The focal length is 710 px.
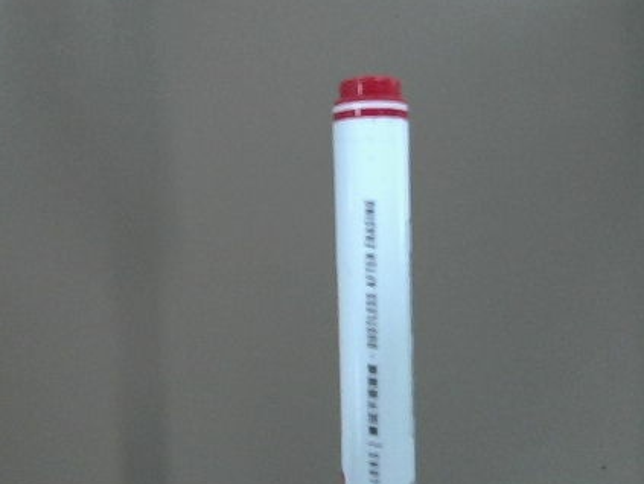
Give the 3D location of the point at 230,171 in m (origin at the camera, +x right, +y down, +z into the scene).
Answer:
(-0.036, -0.028, 0.279)

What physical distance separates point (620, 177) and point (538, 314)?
2.61 inches

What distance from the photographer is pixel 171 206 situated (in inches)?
10.94

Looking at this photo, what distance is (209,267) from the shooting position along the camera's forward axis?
0.279 meters

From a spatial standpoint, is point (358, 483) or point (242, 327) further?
point (242, 327)

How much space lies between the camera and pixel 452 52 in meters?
0.285

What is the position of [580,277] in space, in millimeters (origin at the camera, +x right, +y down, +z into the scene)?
(107, 15, 291)

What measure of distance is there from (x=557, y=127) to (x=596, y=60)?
0.032 m

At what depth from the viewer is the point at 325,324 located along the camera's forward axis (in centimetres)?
28.3

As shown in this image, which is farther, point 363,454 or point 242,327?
point 242,327

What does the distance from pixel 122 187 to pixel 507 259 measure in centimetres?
15.7

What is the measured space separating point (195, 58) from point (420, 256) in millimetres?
119

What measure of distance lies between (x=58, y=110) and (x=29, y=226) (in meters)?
0.046

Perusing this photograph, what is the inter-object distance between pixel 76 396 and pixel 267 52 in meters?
0.154

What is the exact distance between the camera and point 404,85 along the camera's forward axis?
0.931ft

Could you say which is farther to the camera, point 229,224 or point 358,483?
point 229,224

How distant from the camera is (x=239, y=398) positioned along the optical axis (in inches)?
11.04

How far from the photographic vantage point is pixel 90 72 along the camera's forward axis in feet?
0.902

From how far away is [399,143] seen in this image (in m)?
0.127

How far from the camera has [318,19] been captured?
11.07 inches

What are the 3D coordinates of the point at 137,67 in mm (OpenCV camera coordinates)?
(-72, -68, 276)
